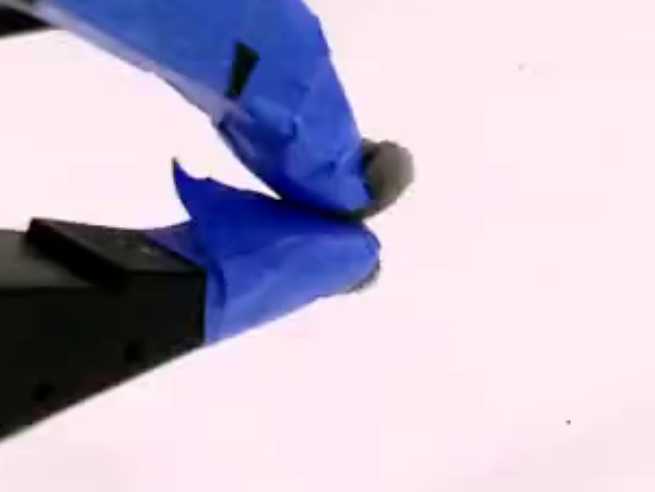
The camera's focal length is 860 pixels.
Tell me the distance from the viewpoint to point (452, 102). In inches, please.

Looks like 15.0 in.

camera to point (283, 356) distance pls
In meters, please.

It's 0.216 m away.

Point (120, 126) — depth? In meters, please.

The camera is 0.428 m from point (120, 126).

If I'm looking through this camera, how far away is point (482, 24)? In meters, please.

Around 0.512 m.

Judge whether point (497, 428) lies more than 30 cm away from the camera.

no

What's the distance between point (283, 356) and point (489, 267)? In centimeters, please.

~6.4 cm

